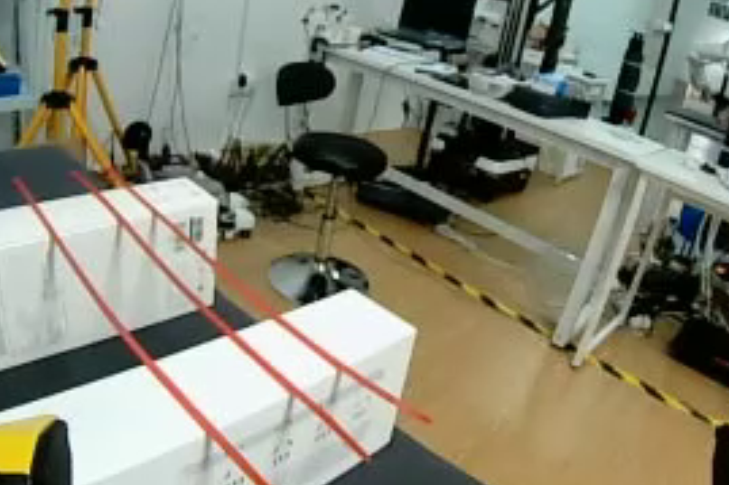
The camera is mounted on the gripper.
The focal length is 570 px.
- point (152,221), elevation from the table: 101 mm.
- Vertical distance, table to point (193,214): 99 mm.
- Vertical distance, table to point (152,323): 0 mm.
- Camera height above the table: 323 mm.
